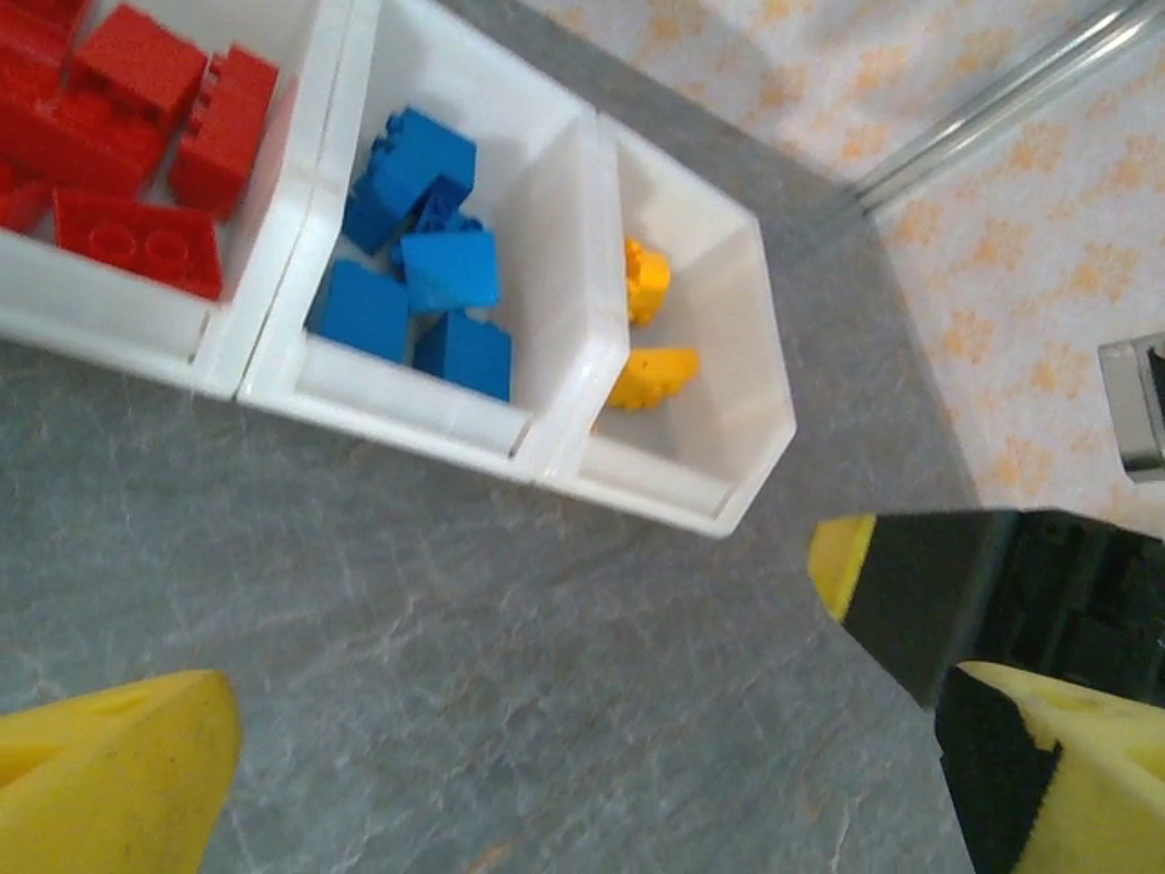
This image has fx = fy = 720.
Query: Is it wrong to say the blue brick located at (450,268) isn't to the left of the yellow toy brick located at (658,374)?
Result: Yes
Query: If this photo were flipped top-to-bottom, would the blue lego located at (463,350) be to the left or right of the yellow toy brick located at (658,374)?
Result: Left
